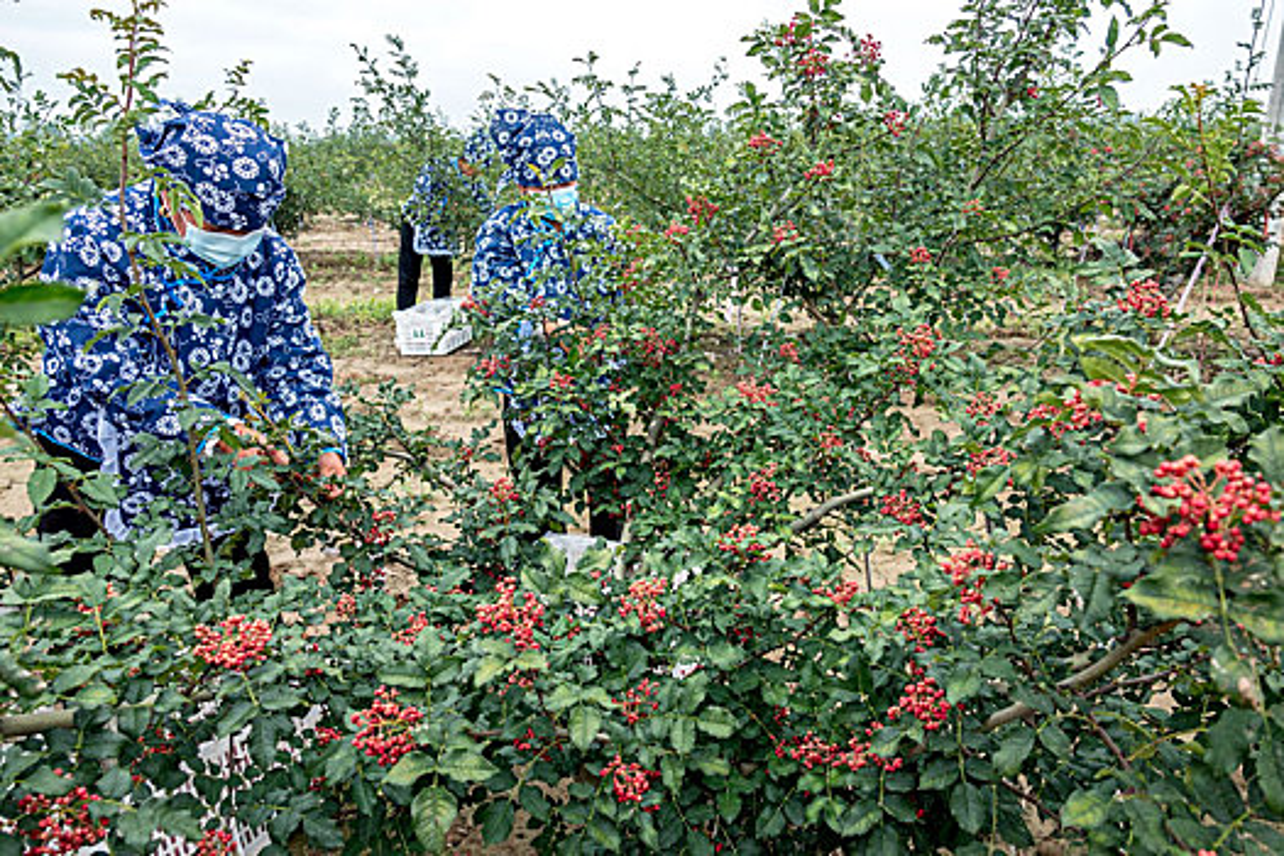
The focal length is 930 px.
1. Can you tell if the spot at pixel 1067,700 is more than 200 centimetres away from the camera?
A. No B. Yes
A.
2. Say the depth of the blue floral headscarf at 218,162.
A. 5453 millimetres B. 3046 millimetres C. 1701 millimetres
C.
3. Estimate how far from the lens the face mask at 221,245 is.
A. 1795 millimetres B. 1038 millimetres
A.
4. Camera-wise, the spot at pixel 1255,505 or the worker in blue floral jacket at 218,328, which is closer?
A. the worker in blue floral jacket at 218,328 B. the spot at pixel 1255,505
B.
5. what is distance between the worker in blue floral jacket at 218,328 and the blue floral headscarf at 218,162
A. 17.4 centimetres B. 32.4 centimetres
B.
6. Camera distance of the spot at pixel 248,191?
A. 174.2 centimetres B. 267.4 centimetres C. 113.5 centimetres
A.
